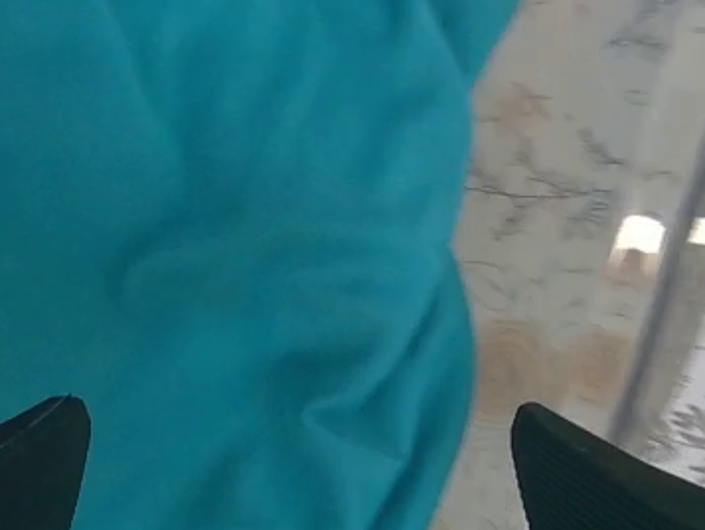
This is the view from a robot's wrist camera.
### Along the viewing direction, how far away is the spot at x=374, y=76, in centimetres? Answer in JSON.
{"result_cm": 20.5}

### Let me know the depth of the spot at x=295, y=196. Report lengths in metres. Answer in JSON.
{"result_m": 0.199}

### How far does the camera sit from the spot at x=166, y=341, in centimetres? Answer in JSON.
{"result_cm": 19.6}

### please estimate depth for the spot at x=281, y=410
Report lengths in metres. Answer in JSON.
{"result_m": 0.204}

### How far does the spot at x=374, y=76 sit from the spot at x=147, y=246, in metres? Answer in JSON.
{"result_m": 0.073}

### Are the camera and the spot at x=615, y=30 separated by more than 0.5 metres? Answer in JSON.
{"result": false}

